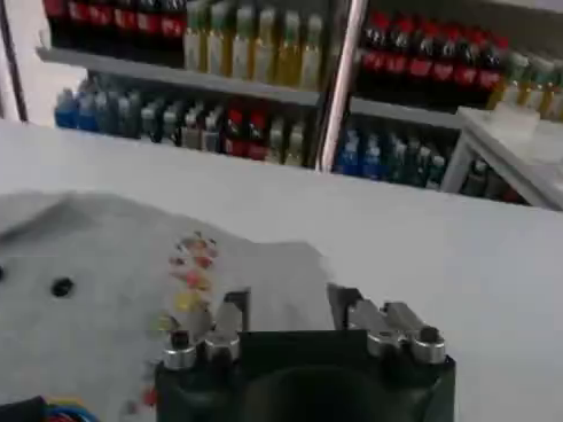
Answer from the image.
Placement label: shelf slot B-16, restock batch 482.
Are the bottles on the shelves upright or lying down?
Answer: The bottles on the shelves are standing upright.
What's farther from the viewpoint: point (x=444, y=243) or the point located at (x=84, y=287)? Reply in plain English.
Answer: That would be point (x=444, y=243).
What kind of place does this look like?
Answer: It looks like a shop or a mock-up of one, with drinks shelves behind a white surface.
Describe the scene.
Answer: A dark gripper is in the foreground above a white surface, where a grey cloth with a colourful pattern is spread out. Behind it, shelves hold rows of bottles, including dark ones with red caps and labels, yellow ones and blue ones. The picture is rather blurry.
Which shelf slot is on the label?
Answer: The label gives shelf slot B-16.
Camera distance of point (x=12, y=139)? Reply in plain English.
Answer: Estimated at 18.0in.
